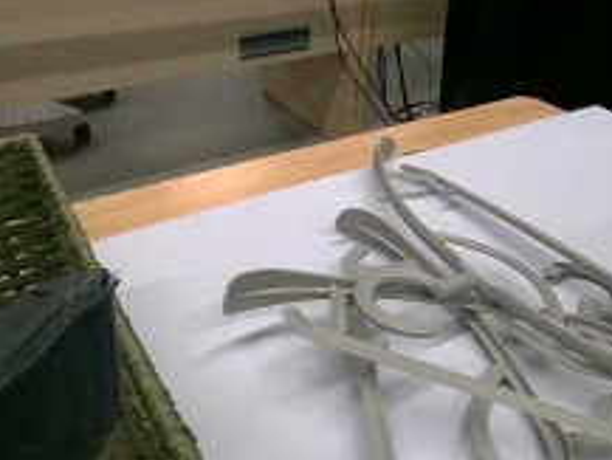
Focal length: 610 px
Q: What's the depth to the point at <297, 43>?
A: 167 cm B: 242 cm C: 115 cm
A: A: 167 cm
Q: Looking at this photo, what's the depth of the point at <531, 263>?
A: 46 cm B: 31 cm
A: A: 46 cm
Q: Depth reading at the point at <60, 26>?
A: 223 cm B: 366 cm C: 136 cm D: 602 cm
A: C: 136 cm
